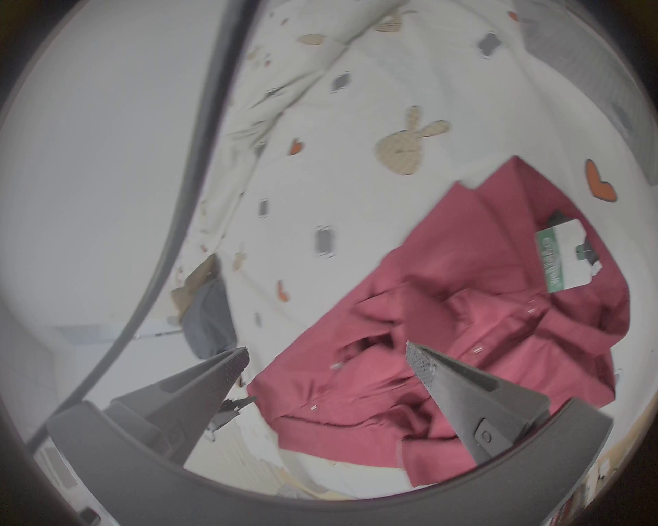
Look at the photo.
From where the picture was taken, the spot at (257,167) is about 38.4 cm away.
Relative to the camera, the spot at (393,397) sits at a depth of 17.2 cm.
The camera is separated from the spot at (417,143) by 15.2 cm.
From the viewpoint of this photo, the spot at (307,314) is 27.8 cm away.
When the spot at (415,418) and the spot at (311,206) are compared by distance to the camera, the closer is the spot at (415,418).
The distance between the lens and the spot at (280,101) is 27.0 cm.
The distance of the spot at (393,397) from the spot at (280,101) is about 52.0 cm.
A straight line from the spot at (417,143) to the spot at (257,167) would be 36.9 cm long.
